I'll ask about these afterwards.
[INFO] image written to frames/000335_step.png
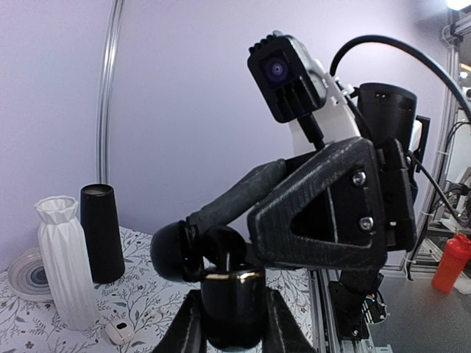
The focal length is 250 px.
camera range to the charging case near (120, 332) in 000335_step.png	33.8 cm.
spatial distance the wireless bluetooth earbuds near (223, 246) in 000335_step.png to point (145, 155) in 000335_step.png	71.2 cm.
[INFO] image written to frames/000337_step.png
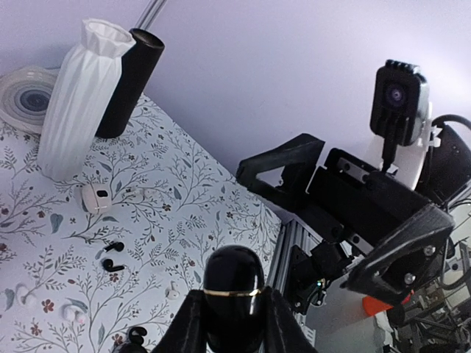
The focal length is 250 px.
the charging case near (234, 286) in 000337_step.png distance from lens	7.4 cm.
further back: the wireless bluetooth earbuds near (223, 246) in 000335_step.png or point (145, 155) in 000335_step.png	Point (145, 155) in 000335_step.png.
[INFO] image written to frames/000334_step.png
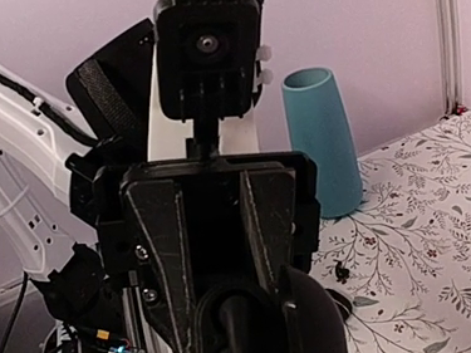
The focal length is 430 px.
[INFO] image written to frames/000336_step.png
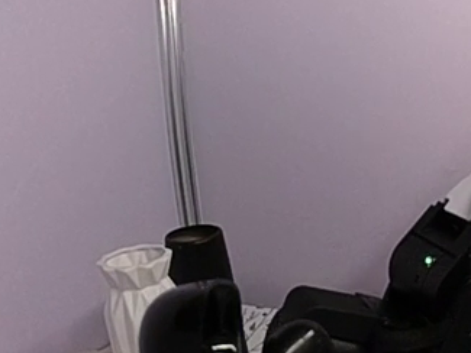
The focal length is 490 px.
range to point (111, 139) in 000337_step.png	46.8 cm.
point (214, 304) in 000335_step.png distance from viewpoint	7.0 cm.
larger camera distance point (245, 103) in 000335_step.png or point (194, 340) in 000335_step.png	Point (245, 103) in 000335_step.png.
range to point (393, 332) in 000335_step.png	39.0 cm.
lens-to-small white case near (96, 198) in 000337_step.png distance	33.8 cm.
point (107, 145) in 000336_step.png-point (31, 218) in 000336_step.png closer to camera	Point (31, 218) in 000336_step.png.
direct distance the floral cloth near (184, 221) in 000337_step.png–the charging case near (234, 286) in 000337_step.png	40.4 cm.
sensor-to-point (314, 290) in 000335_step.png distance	55.1 cm.
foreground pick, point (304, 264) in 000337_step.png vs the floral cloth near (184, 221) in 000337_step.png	The floral cloth near (184, 221) in 000337_step.png.
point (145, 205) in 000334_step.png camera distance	15.7 cm.
